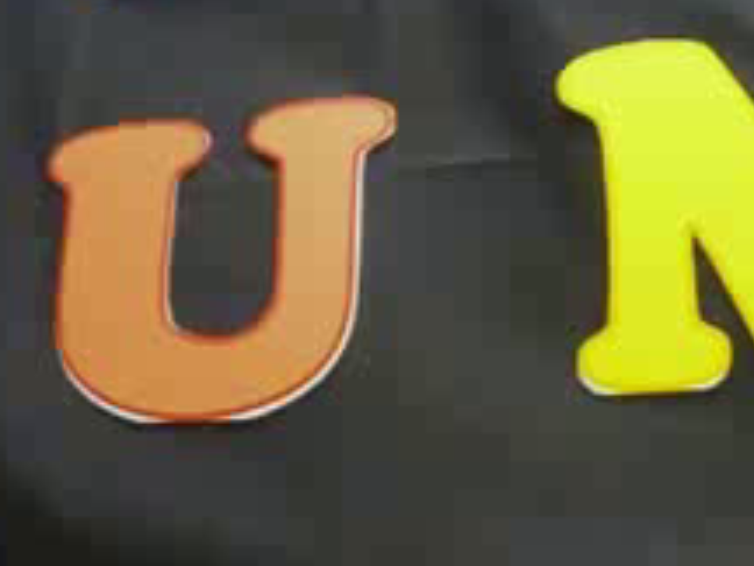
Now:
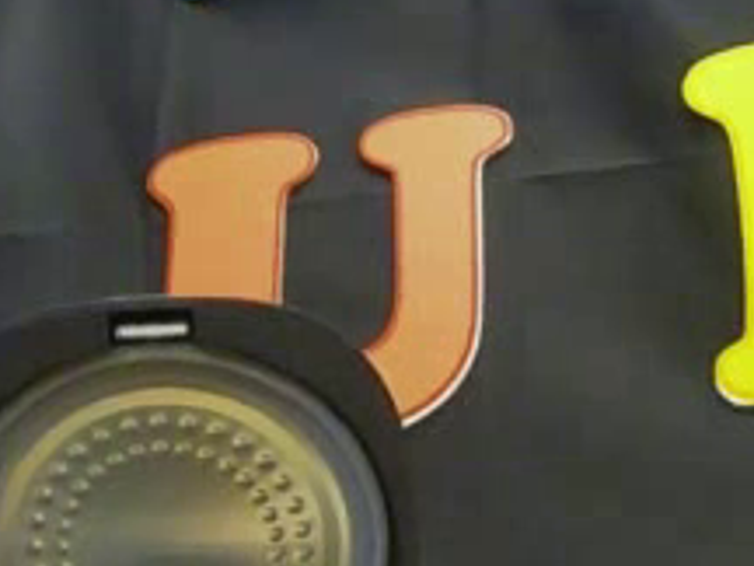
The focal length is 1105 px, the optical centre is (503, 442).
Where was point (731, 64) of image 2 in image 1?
[606, 62]
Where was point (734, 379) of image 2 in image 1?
[596, 368]
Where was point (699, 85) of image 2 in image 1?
[574, 83]
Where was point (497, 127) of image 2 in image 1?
[381, 119]
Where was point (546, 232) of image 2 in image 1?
[422, 222]
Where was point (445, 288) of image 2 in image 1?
[322, 274]
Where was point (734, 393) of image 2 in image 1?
[596, 382]
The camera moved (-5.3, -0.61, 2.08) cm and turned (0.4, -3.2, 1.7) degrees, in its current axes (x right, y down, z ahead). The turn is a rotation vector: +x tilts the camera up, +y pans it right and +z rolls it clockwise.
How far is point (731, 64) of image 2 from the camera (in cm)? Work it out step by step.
Match in image 1: (606, 62)
Lens distortion: too large to triangulate
Depth ~ 72.4 cm
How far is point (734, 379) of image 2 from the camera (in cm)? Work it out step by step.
Match in image 1: (596, 368)
Lens distortion: too large to triangulate
Depth ~ 73.6 cm
